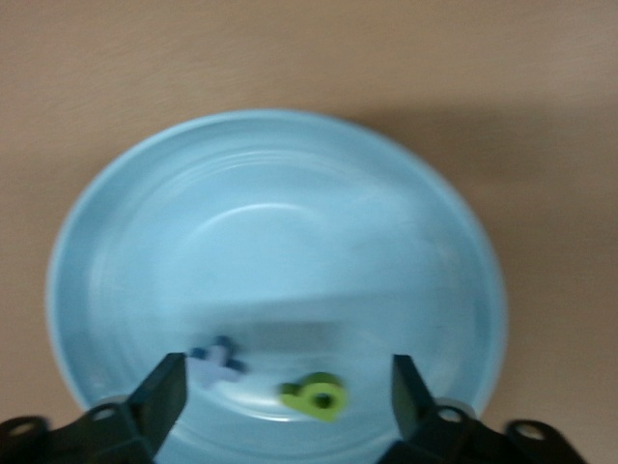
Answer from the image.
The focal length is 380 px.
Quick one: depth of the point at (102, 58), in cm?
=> Around 15.8 cm
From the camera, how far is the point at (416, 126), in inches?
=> Around 6.3 in
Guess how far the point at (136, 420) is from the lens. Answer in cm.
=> Around 11.2 cm
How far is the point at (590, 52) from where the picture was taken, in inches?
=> Around 5.9 in
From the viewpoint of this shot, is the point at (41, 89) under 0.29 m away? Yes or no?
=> Yes
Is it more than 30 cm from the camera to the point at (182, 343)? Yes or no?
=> No
